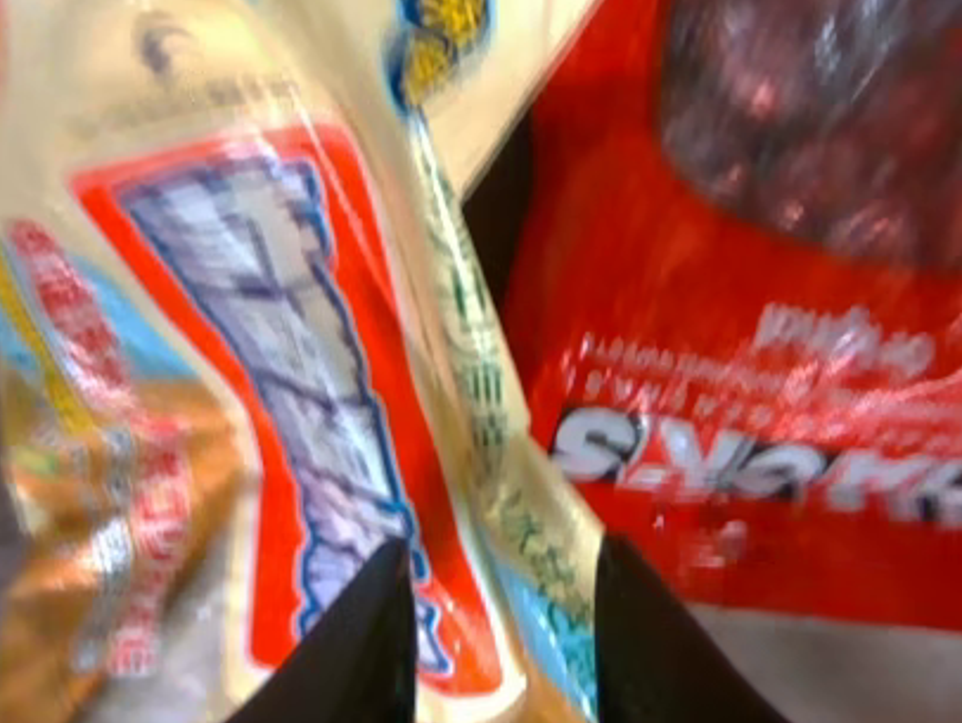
- side offset the glossy red plastic packet @ [823, 98]: Right 5.2 cm.
- the glossy red plastic packet @ [823, 98] up/down from approach axis (gripper frame): Up 4.7 cm.
- the glossy red plastic packet @ [823, 98] distance along gripper axis: 5.8 cm.
